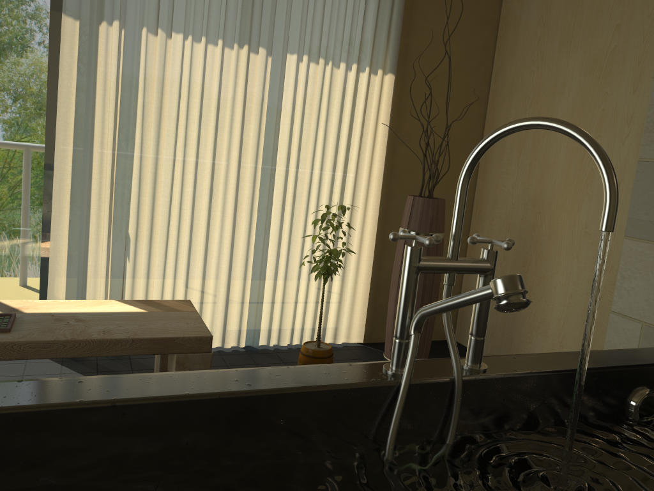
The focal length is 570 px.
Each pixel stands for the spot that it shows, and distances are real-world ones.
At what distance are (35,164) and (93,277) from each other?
628mm

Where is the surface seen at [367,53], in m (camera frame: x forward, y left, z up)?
(3.16, -0.23, 1.02)

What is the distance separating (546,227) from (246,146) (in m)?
1.68

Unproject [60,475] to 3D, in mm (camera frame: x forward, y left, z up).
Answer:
(762, 359, -321)

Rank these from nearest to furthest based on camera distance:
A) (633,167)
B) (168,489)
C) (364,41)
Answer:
(168,489), (633,167), (364,41)

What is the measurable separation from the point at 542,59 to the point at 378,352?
1.91 metres

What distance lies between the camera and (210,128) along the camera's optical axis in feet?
9.50

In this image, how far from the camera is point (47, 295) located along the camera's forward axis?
8.99 ft

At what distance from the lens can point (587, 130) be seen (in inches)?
113

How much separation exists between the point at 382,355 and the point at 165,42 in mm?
2061

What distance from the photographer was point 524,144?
129 inches

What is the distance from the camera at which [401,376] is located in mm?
980

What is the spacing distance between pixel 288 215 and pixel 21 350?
159 centimetres

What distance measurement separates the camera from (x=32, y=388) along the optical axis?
31.0 inches

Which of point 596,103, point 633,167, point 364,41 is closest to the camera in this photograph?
point 633,167

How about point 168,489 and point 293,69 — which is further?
point 293,69

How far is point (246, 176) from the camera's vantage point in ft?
9.85

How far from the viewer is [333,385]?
2.98 ft

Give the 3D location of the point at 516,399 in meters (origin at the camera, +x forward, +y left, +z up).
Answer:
(1.07, -0.36, -0.31)

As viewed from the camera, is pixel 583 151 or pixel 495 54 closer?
pixel 583 151

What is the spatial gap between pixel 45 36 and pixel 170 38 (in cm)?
60

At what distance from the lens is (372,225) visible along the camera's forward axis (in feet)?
11.0

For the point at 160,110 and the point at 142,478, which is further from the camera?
the point at 160,110
